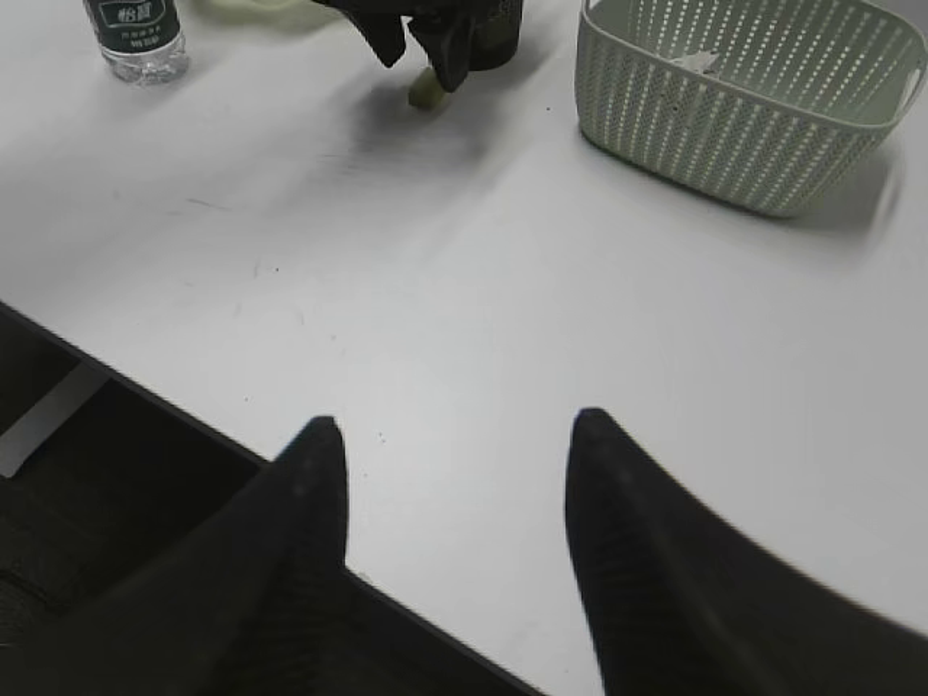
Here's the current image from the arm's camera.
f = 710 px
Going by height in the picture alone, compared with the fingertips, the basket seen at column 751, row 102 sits higher.
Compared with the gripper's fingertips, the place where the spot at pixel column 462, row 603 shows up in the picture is lower.
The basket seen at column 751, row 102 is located 36 centimeters from the end effector's fingertips.
